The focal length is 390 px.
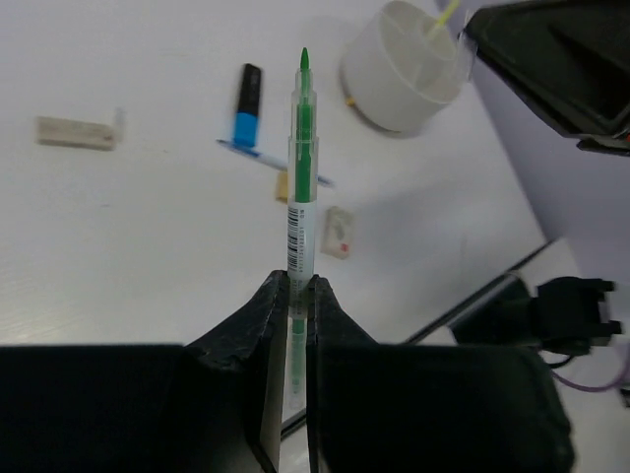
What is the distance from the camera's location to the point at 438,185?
22.69 inches

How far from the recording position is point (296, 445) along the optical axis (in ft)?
0.23

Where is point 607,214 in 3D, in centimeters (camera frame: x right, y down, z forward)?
(50.3, -4.4, 65.7)

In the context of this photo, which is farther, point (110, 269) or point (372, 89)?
point (372, 89)

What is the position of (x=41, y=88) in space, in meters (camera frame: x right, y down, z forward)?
(-0.232, -0.129, 0.325)

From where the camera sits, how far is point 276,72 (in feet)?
1.54

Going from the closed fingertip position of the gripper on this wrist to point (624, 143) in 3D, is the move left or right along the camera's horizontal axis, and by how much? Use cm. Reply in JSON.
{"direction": "right", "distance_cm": 14.1}

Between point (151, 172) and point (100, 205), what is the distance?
0.05 metres

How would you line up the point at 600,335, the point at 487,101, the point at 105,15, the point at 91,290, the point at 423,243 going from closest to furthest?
the point at 91,290 → the point at 105,15 → the point at 600,335 → the point at 423,243 → the point at 487,101

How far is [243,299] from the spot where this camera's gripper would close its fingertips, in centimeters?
23.2

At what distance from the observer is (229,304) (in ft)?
1.18

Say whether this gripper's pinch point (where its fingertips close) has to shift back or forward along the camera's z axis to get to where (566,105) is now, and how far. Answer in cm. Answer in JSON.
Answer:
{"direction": "forward", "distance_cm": 2.4}

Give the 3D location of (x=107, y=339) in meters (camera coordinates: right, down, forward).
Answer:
(-0.163, 0.078, 0.301)

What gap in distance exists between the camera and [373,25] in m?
0.45

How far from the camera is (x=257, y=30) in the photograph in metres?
0.47

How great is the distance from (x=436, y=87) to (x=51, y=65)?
432mm

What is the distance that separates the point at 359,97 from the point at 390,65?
6.3 cm

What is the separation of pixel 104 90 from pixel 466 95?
59.1 centimetres

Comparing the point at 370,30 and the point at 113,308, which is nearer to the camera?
the point at 113,308

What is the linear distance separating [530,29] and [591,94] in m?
0.04

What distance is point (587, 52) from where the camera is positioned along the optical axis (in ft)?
0.55

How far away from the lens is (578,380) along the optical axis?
24.66 inches

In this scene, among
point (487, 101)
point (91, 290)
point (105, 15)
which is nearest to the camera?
point (91, 290)

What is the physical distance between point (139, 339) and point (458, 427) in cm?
32.9

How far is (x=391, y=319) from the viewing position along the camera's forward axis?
458 millimetres

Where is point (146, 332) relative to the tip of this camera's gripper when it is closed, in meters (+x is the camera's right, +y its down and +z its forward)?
(-0.133, 0.059, 0.167)

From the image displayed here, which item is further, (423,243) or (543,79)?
(423,243)
